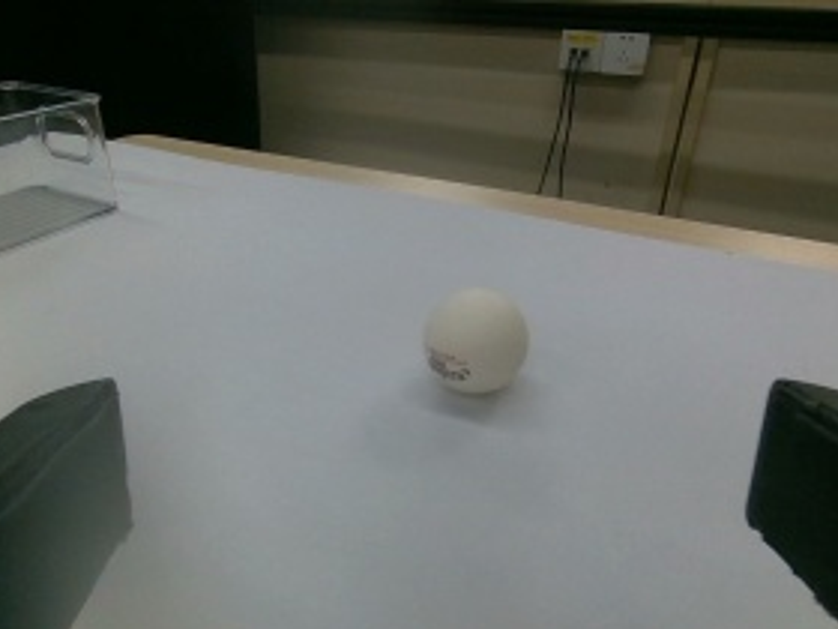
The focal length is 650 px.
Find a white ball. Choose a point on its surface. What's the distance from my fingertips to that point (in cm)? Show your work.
Where the fingertips would meet: pixel (426, 408), depth ≈ 11.2 cm
White ball: pixel (477, 324), depth ≈ 23.7 cm
Forward = object depth − fingertip depth = 23.7 − 11.2 = 12.5 cm
Right of the fingertips ≈ 2.8 cm
Down from the fingertips ≈ -2.1 cm
Total distance = √(forward² + right² + down²) = √(12.5² + 2.8² + (-2.1)²) = 13.0 cm
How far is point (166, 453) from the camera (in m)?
0.229
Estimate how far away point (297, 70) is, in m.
1.721
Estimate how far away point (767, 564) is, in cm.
18.4
